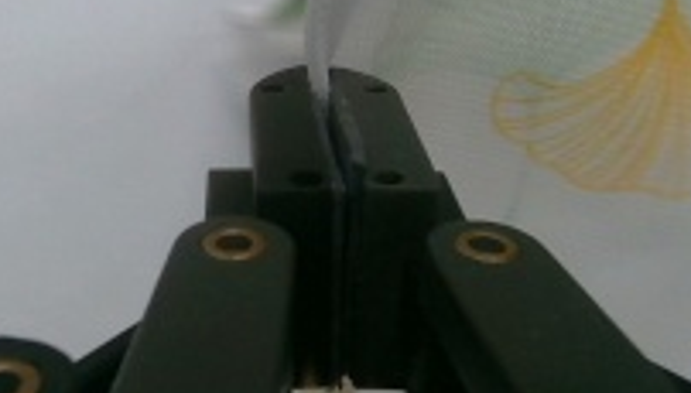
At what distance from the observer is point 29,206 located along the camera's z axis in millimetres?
212

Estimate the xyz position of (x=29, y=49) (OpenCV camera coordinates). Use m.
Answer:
(-0.107, -0.050, 0.239)

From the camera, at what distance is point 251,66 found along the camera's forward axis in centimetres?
23.7

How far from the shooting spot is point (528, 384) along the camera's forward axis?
0.061m

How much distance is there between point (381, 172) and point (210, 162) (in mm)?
140

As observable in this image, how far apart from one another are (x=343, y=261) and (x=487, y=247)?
0.057ft

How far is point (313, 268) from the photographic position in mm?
88

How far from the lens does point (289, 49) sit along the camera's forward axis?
0.796 ft

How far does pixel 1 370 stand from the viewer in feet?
0.199

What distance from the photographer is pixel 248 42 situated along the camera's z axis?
24.1 centimetres

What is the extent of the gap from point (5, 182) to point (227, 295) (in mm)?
173

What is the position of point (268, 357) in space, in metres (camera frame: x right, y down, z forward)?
(-0.007, 0.013, 0.062)

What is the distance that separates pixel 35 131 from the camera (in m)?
0.224

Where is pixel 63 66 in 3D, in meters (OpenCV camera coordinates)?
(-0.094, -0.043, 0.236)

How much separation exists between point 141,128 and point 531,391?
0.610 ft

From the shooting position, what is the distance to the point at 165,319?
0.065m
